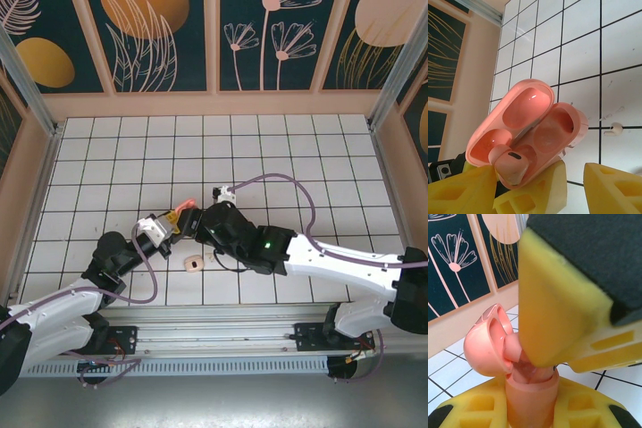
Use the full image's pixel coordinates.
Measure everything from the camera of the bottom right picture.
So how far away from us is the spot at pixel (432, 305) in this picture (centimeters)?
The camera is 55.0 centimeters from the spot at pixel (432, 305).
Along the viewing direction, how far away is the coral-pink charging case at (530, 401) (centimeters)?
I'd say 7.0 centimeters.
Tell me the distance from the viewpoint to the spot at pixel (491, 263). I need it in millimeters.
718 millimeters from the camera.
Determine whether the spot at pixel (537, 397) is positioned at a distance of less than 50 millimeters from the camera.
no
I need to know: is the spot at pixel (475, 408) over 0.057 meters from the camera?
yes
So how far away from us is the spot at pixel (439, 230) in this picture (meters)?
It's about 0.544 meters away.
